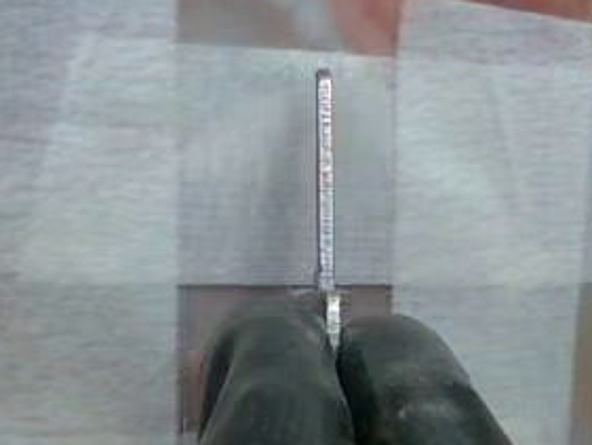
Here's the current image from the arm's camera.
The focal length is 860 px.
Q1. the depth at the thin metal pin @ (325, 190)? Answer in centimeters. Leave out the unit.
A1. 12.8

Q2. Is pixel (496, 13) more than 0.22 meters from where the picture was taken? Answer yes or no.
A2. No.

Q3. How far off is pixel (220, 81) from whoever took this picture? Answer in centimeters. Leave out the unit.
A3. 12.2

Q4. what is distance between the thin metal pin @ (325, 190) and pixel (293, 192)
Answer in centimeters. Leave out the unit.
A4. 0.5

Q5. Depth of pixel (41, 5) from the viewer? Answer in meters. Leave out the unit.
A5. 0.114

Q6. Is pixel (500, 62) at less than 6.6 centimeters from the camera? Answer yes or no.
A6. No.

